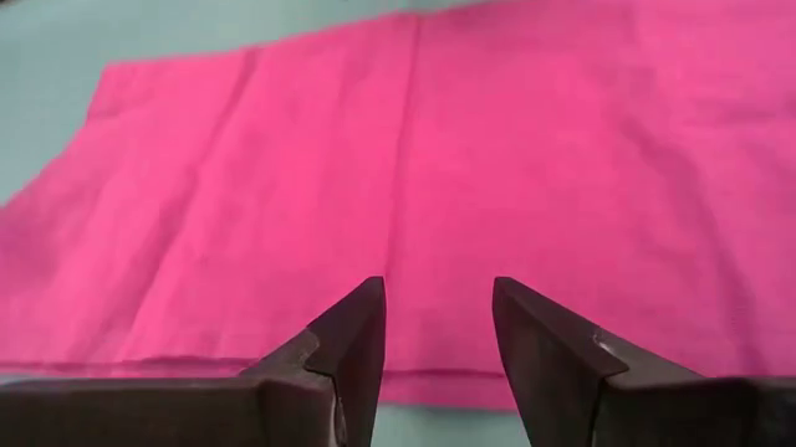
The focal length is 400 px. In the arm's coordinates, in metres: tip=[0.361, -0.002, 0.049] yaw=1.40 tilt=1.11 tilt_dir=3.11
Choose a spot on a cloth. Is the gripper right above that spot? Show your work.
Cloth: pixel (438, 298)
Spot straight below the gripper: (460, 355)
Error right in the picture ~ -0.006 m
Error up in the picture ~ 0.022 m
Picture right, in the arm's axes = (cos(yaw), sin(yaw)) = (cos(1.40), sin(1.40)) = (0.170, 0.985)
Picture up, in the arm's axes = (-sin(yaw), cos(yaw)) = (-0.985, 0.170)
Move = error right * picture right + error up * picture up = -0.006 * (0.170, 0.985) + 0.022 * (-0.985, 0.170) = (-0.023, -0.002) m
New position = tip + move = (0.361, -0.002) + (-0.023, -0.002) = (0.338, -0.004) m
Distance to move = sqrt((-0.023)**2 + (-0.002)**2) = 0.023 m
Lined up (within 0.02 m)? 0.023 >= 0.02, so no
